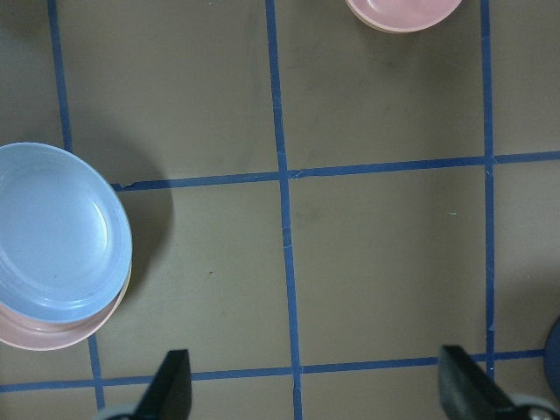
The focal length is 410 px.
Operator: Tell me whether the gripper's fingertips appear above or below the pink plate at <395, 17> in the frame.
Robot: below
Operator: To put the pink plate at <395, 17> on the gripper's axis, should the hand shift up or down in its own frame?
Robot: up
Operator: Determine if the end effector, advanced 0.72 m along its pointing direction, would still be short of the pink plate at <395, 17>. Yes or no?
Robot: no
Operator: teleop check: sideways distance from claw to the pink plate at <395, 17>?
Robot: 4.4 in right
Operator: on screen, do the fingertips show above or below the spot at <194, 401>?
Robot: above
